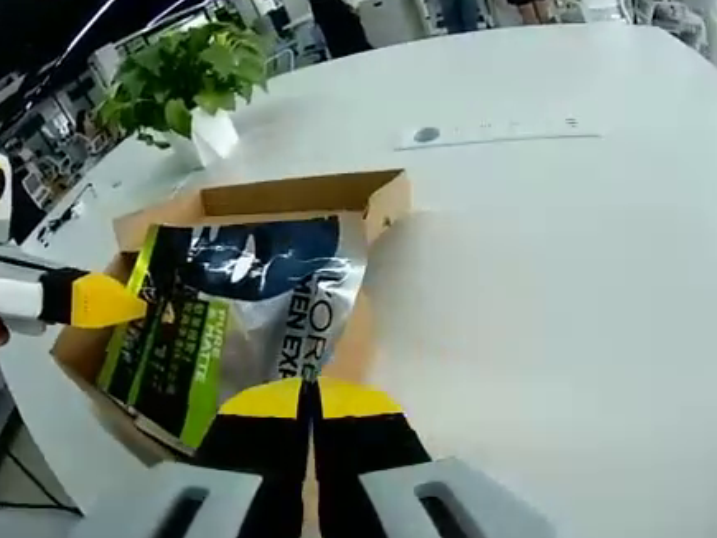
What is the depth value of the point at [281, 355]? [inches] 5.4 inches.
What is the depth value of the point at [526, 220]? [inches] 12.1 inches.
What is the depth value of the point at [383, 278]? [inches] 12.6 inches.
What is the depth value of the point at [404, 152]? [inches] 17.7 inches.
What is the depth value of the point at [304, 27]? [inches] 118.2 inches.
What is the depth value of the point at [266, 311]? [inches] 5.7 inches.
